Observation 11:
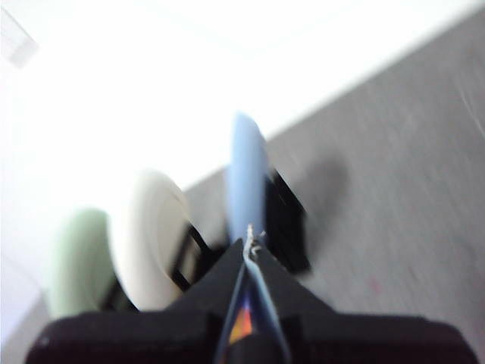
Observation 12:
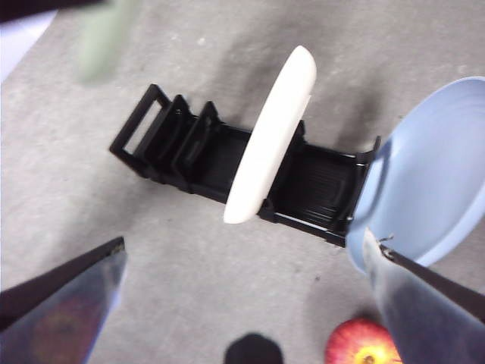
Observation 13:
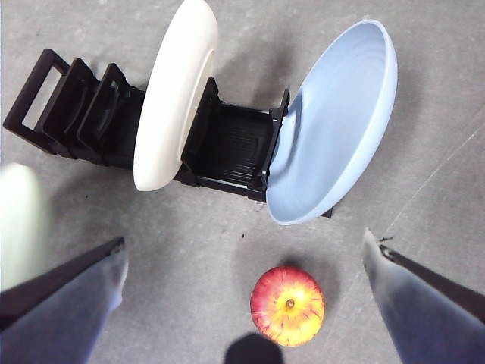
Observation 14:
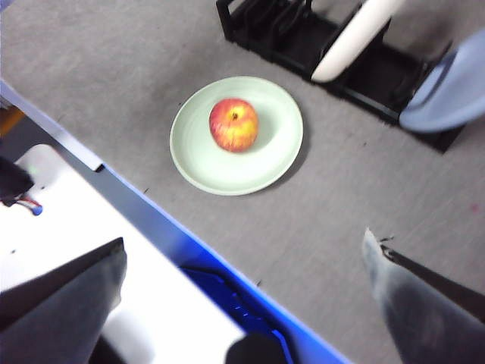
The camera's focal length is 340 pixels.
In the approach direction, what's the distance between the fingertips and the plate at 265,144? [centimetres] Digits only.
38.2
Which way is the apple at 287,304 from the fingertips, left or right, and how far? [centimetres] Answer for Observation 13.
3.6 right
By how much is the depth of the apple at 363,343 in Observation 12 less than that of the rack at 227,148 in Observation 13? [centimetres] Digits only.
13.2
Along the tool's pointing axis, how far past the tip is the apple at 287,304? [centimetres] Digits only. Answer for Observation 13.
13.4
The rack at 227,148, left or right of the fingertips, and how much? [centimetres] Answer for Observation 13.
2.6 left
